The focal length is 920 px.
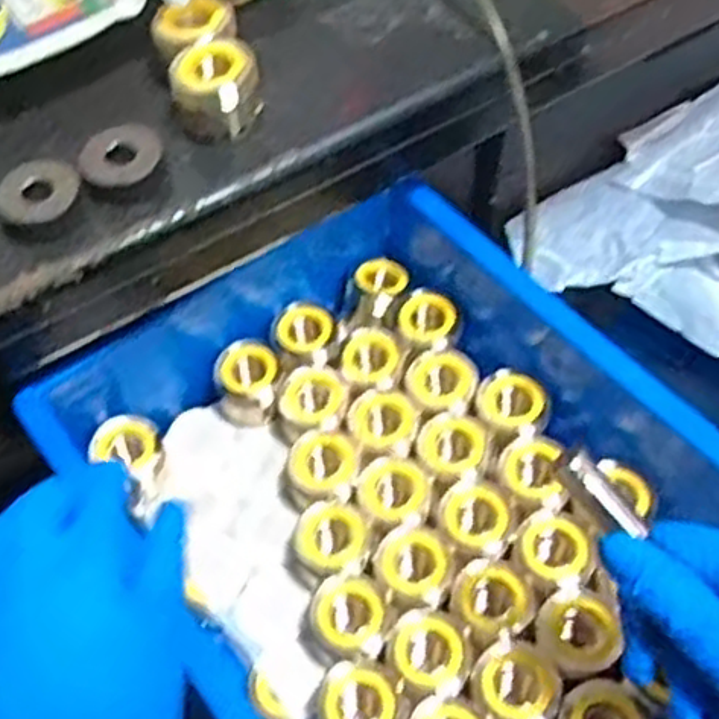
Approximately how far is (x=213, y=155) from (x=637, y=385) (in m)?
0.241

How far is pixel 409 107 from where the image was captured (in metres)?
0.486

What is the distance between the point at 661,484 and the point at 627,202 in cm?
28.2

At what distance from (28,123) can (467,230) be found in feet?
0.809

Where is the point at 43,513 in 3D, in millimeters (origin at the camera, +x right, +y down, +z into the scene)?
(-129, 62, 371)

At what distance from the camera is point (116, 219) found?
0.441 m

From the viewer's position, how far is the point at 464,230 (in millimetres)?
521

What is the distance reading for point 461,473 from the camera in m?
0.514

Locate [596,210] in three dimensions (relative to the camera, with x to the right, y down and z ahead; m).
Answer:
(0.179, -0.115, 0.713)

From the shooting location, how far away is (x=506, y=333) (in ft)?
1.834

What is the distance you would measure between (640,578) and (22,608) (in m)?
0.226

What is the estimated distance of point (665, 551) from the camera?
0.349m

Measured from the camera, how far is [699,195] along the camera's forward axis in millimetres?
664

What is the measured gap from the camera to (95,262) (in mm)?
431

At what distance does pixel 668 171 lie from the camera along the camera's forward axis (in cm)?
70.4

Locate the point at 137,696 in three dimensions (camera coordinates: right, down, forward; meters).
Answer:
(-0.081, 0.122, 0.334)
